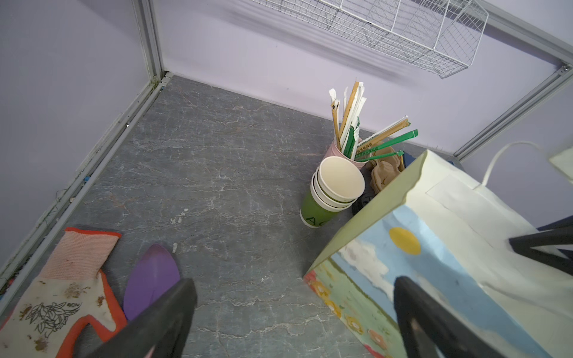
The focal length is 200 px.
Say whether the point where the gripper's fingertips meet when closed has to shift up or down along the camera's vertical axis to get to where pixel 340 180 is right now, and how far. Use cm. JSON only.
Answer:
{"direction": "up", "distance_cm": 4.4}

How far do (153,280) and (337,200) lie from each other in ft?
1.021

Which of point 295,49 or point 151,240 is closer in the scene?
point 151,240

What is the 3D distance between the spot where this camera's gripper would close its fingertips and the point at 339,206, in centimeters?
27.6

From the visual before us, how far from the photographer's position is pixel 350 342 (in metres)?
0.346

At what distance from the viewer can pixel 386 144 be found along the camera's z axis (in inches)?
17.60

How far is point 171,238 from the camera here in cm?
35.6

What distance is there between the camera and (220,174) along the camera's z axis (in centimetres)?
45.9

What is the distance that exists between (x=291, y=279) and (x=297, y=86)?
0.546 meters

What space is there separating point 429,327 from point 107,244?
1.357 ft

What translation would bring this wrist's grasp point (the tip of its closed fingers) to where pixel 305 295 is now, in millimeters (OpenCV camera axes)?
(28, 152, 273)

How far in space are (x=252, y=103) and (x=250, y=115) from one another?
54 mm

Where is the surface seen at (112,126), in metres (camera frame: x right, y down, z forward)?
(-0.434, -0.115, 0.492)

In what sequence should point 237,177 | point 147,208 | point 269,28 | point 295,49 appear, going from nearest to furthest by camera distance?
1. point 147,208
2. point 237,177
3. point 269,28
4. point 295,49

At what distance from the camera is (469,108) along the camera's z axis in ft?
2.415

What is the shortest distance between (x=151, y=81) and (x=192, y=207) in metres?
0.449

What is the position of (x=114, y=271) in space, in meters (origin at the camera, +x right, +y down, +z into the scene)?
(-0.269, 0.135, 0.307)

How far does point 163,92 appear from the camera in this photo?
553 mm

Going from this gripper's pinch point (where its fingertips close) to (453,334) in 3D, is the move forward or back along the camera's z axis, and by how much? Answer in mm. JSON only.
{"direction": "back", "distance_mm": 32}

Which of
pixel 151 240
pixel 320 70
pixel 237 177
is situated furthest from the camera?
pixel 320 70

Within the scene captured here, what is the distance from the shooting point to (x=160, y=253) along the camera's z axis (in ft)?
1.061

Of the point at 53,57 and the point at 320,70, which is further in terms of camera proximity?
the point at 320,70

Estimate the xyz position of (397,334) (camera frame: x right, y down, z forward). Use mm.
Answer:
(136, 187, 255)

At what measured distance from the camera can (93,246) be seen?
30.4 cm

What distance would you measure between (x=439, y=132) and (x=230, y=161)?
0.827 m

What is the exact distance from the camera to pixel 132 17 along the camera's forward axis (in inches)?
19.30

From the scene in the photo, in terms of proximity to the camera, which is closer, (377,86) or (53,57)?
(53,57)
